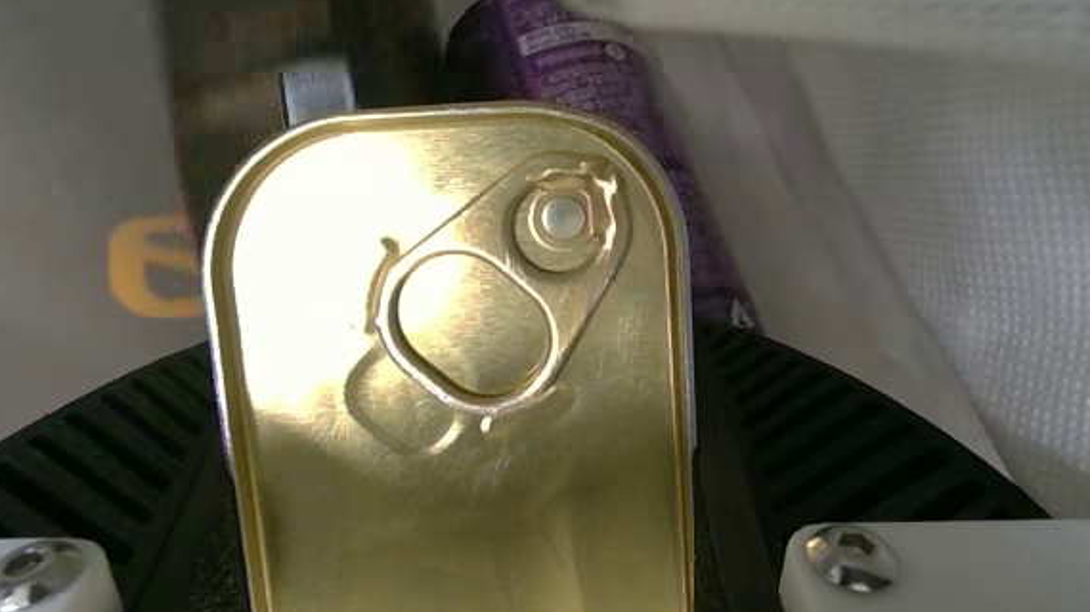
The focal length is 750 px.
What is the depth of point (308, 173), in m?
0.083
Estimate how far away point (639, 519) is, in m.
0.088
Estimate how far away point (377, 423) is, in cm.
8.6
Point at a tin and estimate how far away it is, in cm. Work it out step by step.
Pixel: (475, 461)
Endpoints: (228, 439), (691, 421)
Size in the image = sqrt((691 - 228)^2 + (439 - 421)^2) = 463 px
Real size: about 5.3 cm
Depth = focal length * real size / size in the image = 750 * 5.3 / 463 = 8.6 cm
